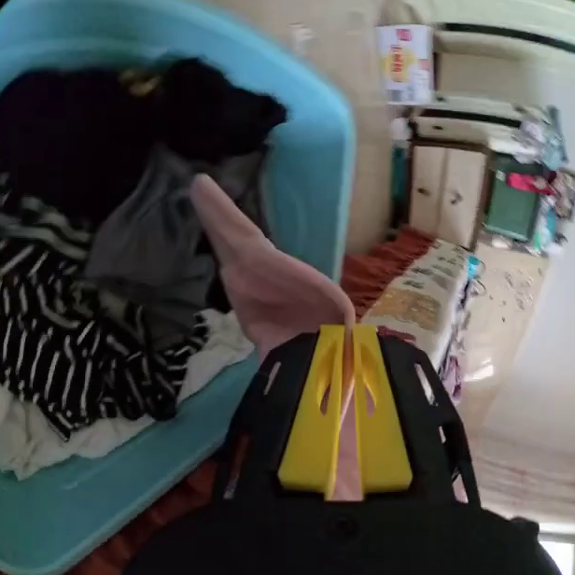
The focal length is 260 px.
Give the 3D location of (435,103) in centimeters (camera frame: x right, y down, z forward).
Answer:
(67.7, -97.6, 102.4)

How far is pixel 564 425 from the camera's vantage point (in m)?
1.303

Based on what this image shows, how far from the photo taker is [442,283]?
76.8cm

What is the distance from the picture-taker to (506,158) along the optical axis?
98.8 cm

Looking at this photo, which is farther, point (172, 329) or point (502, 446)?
point (502, 446)

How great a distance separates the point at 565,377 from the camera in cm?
127.0

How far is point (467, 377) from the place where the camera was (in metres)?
1.831

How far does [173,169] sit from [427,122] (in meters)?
1.365

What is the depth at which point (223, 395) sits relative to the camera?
1.222ft

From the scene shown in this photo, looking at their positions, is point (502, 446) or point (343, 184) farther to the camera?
point (502, 446)

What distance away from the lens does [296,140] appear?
0.393m

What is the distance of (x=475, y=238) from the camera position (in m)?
1.142

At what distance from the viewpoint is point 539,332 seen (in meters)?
1.385

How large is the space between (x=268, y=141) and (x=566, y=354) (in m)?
2.478

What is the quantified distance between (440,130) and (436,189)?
33.0cm

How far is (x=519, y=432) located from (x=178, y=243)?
309.3cm

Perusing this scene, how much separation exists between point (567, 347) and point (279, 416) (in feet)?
8.148

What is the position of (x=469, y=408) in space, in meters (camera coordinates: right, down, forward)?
(1.715, 1.144, 1.918)

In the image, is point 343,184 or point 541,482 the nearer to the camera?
point 343,184

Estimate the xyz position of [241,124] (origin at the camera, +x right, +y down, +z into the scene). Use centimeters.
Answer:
(-6.9, -21.0, 31.3)

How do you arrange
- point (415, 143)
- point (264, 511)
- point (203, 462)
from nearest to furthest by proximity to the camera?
point (264, 511) → point (203, 462) → point (415, 143)

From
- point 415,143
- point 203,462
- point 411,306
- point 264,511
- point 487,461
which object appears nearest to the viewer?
point 264,511

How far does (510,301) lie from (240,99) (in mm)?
2042
